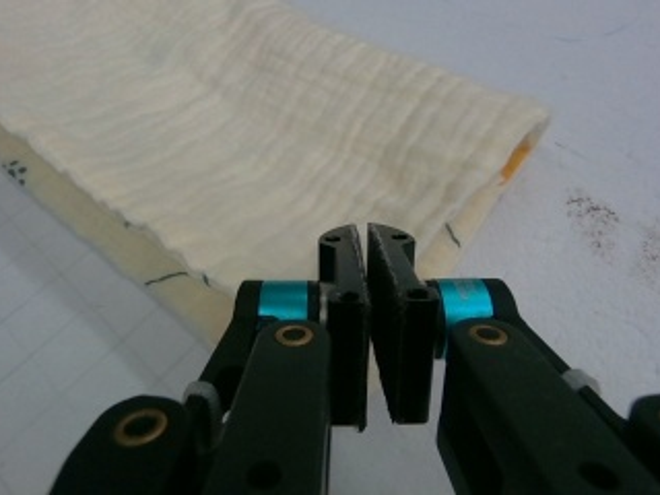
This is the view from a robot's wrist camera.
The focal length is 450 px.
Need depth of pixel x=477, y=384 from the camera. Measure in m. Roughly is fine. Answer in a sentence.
Seen from the camera, pixel x=477, y=384 lies at a depth of 0.06 m.

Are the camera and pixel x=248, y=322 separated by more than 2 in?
Yes.

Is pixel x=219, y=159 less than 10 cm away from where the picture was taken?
No.

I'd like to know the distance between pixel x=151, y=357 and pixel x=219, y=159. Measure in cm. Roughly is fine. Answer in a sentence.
As the crow flies, pixel x=151, y=357 to pixel x=219, y=159 is 8 cm.

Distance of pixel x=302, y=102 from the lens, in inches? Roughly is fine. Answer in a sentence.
Looking through the camera, pixel x=302, y=102 is about 7 in away.

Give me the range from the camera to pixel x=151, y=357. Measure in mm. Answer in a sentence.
In camera coordinates, pixel x=151, y=357 has a depth of 140 mm.

